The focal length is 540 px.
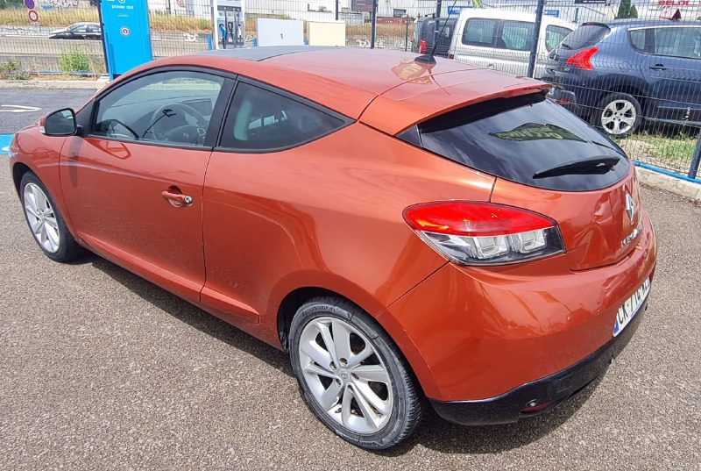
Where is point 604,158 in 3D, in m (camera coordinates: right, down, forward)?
(1.05, -0.32, 2.22)

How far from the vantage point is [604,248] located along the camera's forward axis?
2039 millimetres

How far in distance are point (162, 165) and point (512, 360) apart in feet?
6.23

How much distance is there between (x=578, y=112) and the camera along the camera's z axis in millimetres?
7008

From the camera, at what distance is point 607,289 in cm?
200

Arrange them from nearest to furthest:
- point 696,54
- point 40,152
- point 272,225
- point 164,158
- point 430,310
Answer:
point 430,310
point 272,225
point 164,158
point 40,152
point 696,54

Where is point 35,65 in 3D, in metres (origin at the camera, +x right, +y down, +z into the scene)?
(-9.46, -5.10, 16.08)

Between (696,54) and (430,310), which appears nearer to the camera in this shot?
(430,310)

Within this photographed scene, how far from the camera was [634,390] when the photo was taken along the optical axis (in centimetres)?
267

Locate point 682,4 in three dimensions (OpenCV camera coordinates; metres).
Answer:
(4.42, -3.07, 7.13)

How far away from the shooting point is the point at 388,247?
1.90 meters

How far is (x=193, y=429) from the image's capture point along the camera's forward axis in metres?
2.37

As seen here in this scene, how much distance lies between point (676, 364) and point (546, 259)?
5.29ft

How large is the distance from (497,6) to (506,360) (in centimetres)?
867

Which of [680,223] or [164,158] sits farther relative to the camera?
[680,223]

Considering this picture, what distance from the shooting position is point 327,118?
2.24 m

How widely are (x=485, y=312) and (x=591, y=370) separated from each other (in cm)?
59

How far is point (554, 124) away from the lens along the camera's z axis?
2.39 m

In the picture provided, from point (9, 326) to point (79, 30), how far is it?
2978 cm

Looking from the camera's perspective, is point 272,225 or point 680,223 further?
point 680,223

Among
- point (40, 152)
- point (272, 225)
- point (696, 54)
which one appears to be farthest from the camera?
point (696, 54)

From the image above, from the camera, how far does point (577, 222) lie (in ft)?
6.32

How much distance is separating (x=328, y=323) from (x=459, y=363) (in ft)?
1.94
